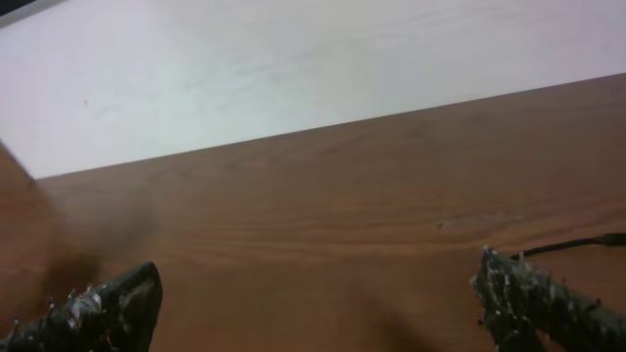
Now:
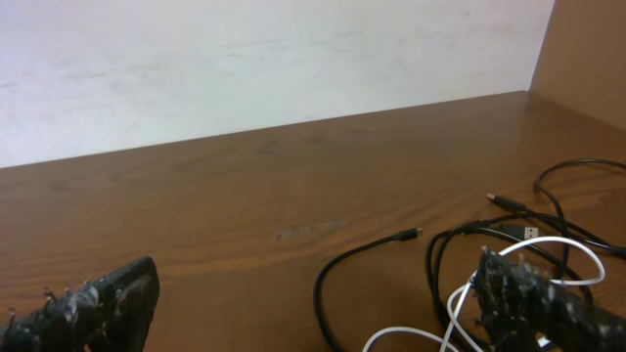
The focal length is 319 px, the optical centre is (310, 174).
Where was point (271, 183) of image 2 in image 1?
[427, 167]
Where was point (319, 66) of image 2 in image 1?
[484, 37]
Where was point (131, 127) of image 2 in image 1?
[290, 112]
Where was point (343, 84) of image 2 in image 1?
[514, 56]
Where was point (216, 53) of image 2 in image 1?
[370, 35]
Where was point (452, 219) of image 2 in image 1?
out of view
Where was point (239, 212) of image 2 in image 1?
[395, 196]
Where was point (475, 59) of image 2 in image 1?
out of view
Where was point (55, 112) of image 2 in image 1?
[233, 102]
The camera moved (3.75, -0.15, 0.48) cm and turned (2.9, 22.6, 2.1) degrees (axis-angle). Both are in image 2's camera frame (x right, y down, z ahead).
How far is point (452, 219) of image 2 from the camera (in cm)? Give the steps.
In image 1: out of view, so can't triangulate
Depth by eye ≈ 35.6 cm
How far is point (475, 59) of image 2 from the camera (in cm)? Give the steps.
In image 1: out of view, so can't triangulate
Depth by eye ≈ 61.5 cm
